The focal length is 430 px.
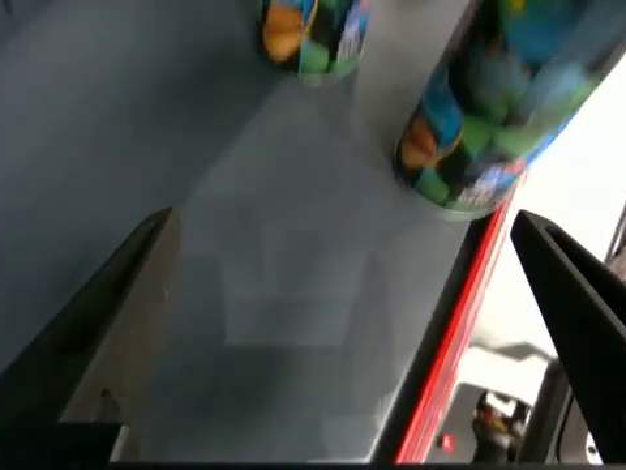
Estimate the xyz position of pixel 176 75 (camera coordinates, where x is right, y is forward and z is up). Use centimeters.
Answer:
(-7.7, 24.2, 9.0)

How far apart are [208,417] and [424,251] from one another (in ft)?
0.41

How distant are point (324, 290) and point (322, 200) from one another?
46 millimetres

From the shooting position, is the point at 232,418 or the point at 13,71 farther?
the point at 13,71

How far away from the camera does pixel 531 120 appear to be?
0.532ft

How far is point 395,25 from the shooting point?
0.854 ft

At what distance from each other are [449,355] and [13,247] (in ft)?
0.68

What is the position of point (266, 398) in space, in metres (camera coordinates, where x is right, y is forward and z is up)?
(-0.019, 0.172, -0.067)

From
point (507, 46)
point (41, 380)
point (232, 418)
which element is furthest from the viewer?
point (232, 418)

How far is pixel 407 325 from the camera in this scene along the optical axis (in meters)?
0.20

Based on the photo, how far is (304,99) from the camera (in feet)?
0.78

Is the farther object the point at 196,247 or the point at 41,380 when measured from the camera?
the point at 196,247

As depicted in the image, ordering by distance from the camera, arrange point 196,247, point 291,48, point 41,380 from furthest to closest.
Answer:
point 291,48 → point 196,247 → point 41,380

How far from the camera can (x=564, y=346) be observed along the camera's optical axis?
100 mm

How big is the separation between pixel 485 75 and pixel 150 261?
0.435 ft

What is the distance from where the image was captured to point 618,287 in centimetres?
9.4

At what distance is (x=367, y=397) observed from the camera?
17.8 centimetres

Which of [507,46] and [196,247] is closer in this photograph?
[507,46]

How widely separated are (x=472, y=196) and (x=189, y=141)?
14.7cm

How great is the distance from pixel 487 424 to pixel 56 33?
101.9 centimetres

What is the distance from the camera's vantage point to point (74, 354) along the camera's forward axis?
75 millimetres

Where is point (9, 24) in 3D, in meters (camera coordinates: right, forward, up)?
(-0.172, 0.245, 0.120)

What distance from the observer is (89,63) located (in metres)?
0.24
